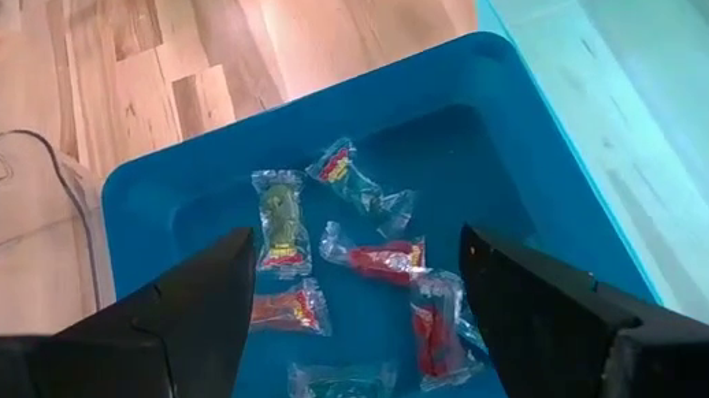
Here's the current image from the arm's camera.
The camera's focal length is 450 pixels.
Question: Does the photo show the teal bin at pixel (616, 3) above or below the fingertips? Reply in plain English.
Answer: The teal bin at pixel (616, 3) appears above the fingertips in the photo.

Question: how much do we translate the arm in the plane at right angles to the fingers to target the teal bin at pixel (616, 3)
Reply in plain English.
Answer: The sideways and vertical offset from the gripper's axis to the teal bin at pixel (616, 3) is 20.0cm right and 5.5cm up.

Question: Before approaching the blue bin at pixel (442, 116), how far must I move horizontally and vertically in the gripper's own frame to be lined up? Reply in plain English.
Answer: In the gripper's own frame, pointing the fingers straight at the blue bin at pixel (442, 116) calls for a shift of 7.3cm right and 2.0cm down.

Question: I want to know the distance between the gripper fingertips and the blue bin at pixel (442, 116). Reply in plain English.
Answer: The separation between the fingertips and the blue bin at pixel (442, 116) measures 22.0cm.

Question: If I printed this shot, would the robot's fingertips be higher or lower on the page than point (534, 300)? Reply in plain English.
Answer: The robot's fingertips are higher in the shot.

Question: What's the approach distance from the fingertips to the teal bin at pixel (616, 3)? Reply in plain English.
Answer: For the fingertips to be even with the teal bin at pixel (616, 3), the arm must advance 24.1cm.

